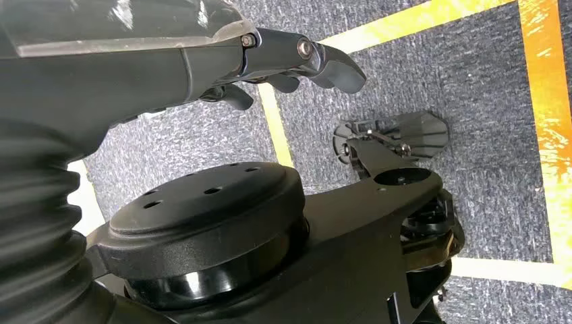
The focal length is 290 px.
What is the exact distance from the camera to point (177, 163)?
1036mm

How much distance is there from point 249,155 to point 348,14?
44.1cm

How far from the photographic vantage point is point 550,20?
41.5cm

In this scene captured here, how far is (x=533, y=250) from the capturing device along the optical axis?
0.523 m

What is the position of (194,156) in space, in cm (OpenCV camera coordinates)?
(-30.6, -0.9, 96.9)

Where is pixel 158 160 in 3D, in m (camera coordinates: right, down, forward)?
(-0.482, 0.005, 1.096)

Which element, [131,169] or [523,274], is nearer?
[523,274]

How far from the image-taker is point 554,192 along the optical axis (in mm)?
478

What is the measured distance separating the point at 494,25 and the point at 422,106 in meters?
0.160

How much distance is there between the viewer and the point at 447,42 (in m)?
0.488

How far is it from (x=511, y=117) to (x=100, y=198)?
1731 millimetres

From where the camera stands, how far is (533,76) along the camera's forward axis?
0.444 m

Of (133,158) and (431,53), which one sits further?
(133,158)

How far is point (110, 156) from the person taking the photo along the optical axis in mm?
1295

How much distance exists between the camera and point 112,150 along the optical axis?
127.3 centimetres

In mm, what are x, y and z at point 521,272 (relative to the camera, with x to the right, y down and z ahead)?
(445, 214, 546)

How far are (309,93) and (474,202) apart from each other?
39.9cm

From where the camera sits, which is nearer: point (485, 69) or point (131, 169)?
point (485, 69)

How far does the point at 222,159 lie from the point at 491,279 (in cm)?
72.6

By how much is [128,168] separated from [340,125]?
1010 mm

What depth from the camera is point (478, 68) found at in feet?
1.564
